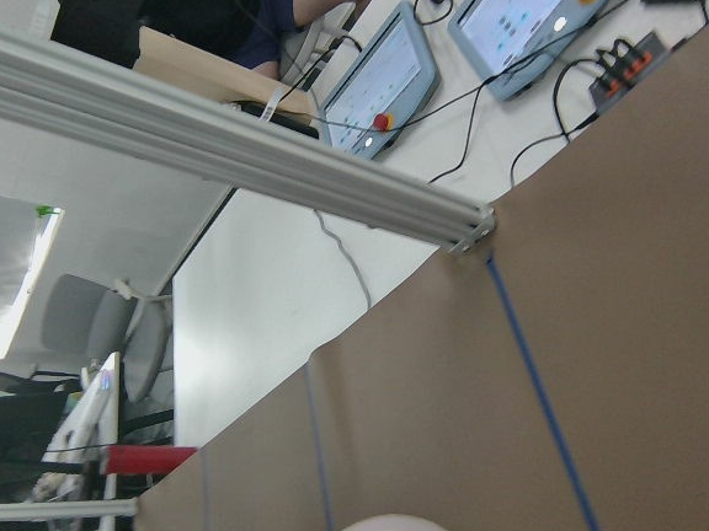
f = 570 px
the camera and the point at (517, 494) less than 100 cm apart?
[A] No
[B] Yes
=> B
From where the camera sits, does the point at (122, 100) lie nearer than the point at (486, 291)?
[A] No
[B] Yes
=> B
depth from camera for the point at (576, 306)
[A] 248.6 cm
[B] 27.6 cm
[C] 57.4 cm
[D] 119.4 cm
=> C
Which of the two, the point at (384, 272) or the point at (383, 178), is further from the camera?
[A] the point at (384, 272)
[B] the point at (383, 178)
=> A
